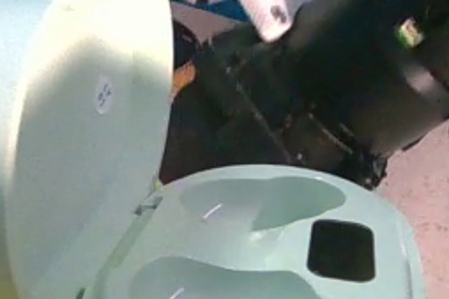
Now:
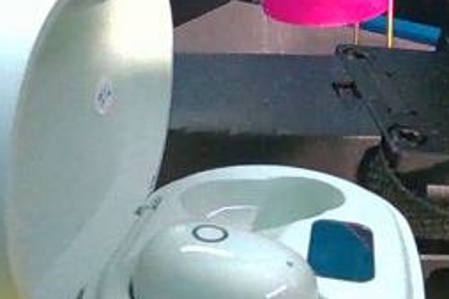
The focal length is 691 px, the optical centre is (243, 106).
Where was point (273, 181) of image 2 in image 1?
moved
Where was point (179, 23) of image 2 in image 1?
out of view
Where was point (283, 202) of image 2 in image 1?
moved
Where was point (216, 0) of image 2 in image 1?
out of view
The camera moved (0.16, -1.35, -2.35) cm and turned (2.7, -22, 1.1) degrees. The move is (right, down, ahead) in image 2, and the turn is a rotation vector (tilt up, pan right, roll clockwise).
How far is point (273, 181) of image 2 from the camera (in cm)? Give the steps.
Match in image 1: it moved, so can't triangulate
Estimated depth ≈ 10.8 cm
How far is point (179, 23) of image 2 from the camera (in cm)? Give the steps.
Match in image 1: out of view, so can't triangulate
Estimated depth ≈ 84.0 cm
